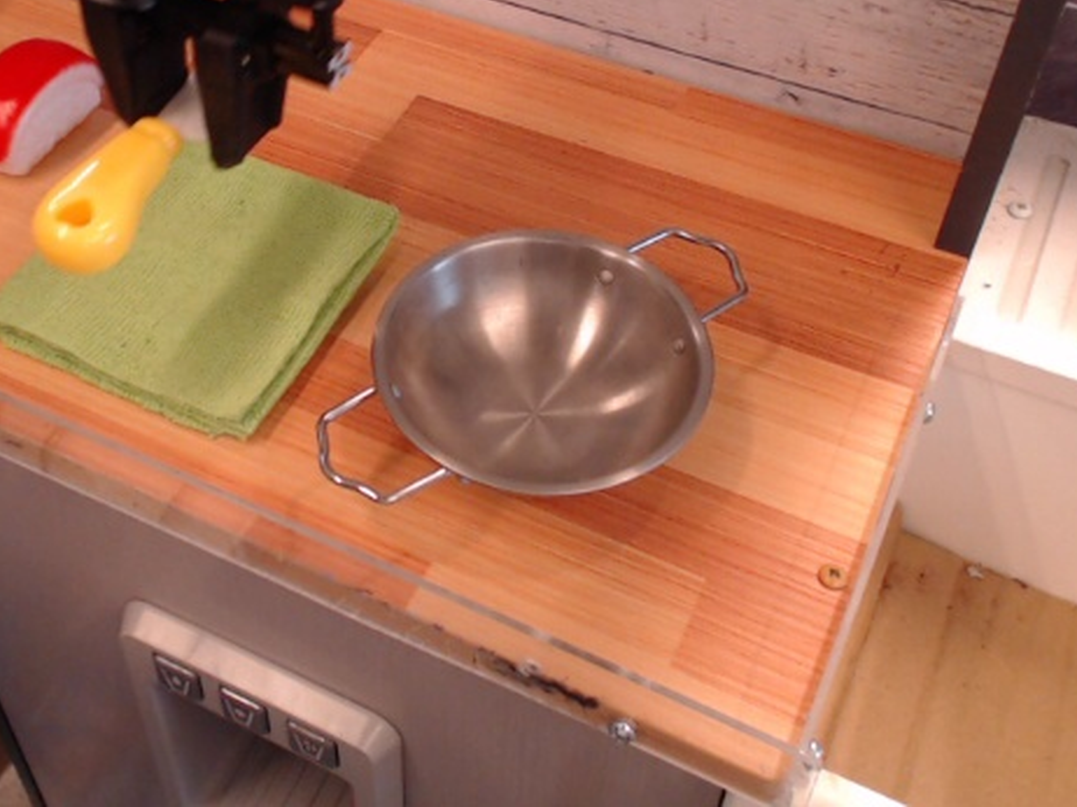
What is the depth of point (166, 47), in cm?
41.6
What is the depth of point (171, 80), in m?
0.424
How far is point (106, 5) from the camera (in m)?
0.387
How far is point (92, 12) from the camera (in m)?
0.393
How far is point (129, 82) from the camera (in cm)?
40.6
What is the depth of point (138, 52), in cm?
40.5
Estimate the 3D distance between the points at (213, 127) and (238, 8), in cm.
4.0
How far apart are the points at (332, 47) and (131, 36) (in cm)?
6.5
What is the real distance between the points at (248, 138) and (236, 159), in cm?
0.8
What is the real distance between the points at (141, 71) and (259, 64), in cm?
4.5
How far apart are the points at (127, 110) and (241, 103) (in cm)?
4.7
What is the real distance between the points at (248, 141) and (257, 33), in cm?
3.6
